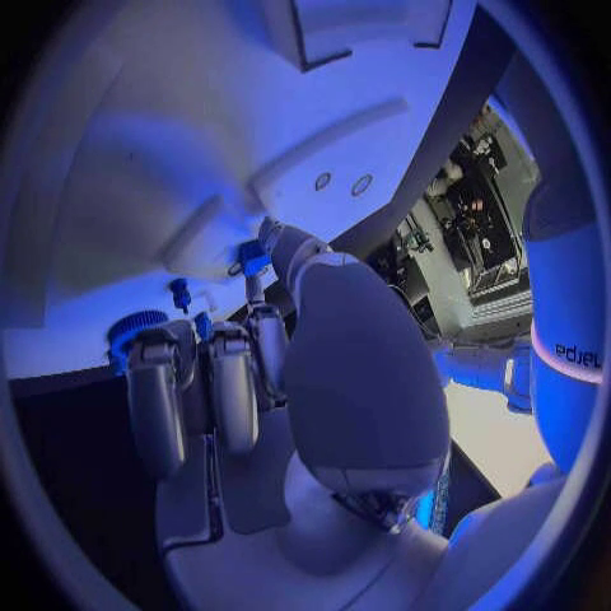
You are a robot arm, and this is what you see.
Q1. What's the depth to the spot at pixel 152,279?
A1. The spot at pixel 152,279 appears at a camera distance of 91 mm.

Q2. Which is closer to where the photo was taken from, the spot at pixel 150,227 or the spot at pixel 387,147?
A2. Comparing the spot at pixel 150,227 and the spot at pixel 387,147, the smaller distance from the camera belongs to the spot at pixel 150,227.

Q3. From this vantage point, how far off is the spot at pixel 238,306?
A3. The spot at pixel 238,306 appears at a camera distance of 249 mm.

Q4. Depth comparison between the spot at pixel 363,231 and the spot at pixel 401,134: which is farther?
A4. Between the spot at pixel 363,231 and the spot at pixel 401,134, the object deeper in the scene is the spot at pixel 363,231.

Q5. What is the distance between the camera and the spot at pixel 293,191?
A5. The spot at pixel 293,191 has a depth from the camera of 99 mm.

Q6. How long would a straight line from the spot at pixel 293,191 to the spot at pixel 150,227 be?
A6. The 3D distance between the spot at pixel 293,191 and the spot at pixel 150,227 comes to 83 mm.

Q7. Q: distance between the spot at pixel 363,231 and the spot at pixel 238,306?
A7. The spot at pixel 238,306 lies at a distance from the spot at pixel 363,231 of about 238 mm.

